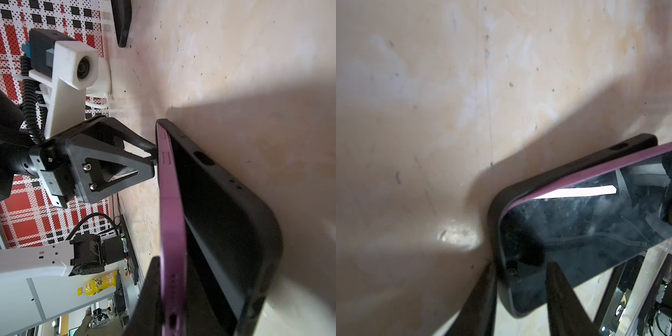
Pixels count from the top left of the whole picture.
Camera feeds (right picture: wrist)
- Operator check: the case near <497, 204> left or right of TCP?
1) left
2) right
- 1
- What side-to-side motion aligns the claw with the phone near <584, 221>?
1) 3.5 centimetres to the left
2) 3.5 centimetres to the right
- 2
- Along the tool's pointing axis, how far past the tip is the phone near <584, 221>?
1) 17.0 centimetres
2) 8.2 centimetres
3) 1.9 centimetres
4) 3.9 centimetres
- 3
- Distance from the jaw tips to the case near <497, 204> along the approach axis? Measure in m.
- 0.009 metres.
